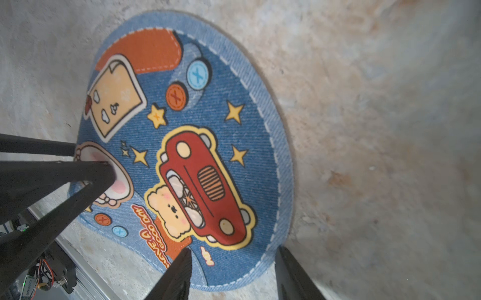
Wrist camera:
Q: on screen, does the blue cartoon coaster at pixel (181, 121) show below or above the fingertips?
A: Above.
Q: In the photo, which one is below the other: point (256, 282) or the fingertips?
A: Point (256, 282).
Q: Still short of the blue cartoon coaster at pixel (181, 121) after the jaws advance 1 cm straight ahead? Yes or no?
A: Yes.
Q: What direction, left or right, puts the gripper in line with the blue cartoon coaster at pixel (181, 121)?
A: Left.
